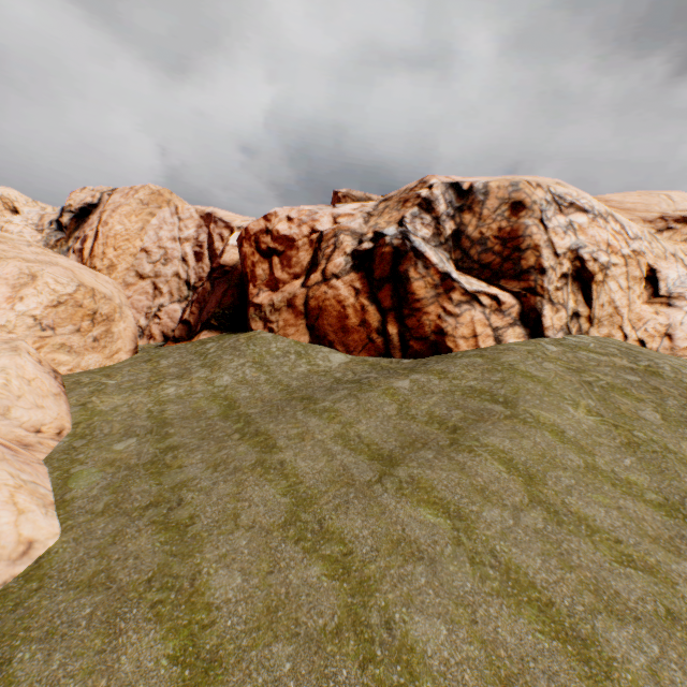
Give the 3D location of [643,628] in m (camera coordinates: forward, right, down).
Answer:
(6.70, 5.85, 5.56)

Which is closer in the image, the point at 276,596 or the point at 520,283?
the point at 276,596

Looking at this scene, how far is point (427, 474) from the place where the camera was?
1060cm

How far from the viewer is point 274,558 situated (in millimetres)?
7961

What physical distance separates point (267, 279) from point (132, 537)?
2395cm

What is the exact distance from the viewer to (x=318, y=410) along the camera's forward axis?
15.4 meters

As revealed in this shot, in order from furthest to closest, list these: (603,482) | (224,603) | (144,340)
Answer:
(144,340), (603,482), (224,603)

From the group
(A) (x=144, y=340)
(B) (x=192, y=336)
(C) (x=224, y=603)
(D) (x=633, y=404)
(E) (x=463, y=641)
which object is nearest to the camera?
(E) (x=463, y=641)

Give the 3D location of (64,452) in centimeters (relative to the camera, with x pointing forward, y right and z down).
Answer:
(1388, -1125, 440)

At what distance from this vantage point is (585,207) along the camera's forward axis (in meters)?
24.1

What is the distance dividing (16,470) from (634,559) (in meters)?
17.2

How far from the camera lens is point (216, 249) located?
51844mm

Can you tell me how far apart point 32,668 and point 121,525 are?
3.56 meters

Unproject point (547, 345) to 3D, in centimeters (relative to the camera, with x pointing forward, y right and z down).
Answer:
(2078, 1237, 10)

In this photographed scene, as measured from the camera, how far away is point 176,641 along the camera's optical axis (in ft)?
20.4

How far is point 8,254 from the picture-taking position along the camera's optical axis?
79.3 feet

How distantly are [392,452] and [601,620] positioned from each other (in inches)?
252

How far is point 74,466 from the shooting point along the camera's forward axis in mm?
12766

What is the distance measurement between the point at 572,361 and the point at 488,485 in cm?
1250

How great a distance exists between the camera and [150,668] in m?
5.80

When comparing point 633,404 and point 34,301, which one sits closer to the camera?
point 633,404

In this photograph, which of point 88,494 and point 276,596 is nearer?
point 276,596

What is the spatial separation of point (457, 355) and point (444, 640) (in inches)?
639
